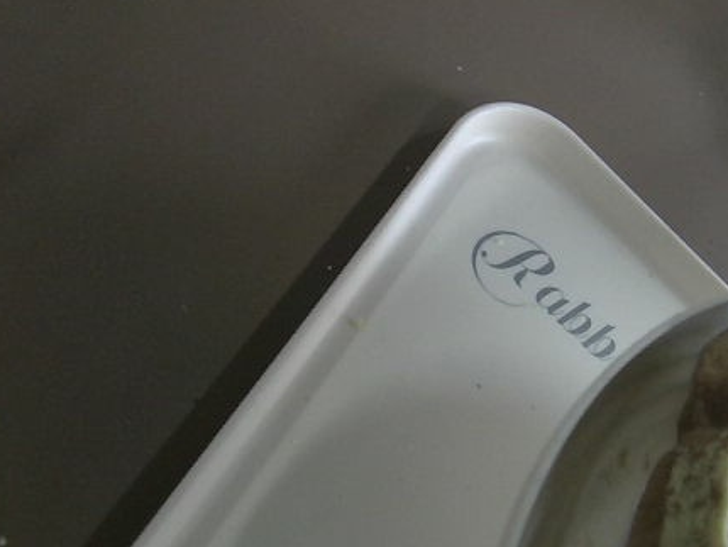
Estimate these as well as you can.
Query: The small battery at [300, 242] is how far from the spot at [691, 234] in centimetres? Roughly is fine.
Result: not in this picture
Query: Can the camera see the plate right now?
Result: yes
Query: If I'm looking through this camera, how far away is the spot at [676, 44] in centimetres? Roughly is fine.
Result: approx. 32 centimeters
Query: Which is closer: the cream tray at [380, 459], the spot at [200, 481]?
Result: the spot at [200, 481]
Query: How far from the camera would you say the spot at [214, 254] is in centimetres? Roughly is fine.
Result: approx. 20 centimeters
